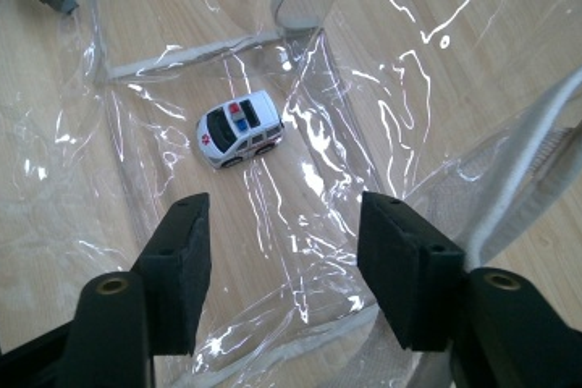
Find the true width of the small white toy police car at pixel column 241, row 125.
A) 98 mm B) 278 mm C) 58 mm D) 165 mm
C)
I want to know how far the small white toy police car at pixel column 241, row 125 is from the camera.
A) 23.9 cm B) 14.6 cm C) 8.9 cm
A)
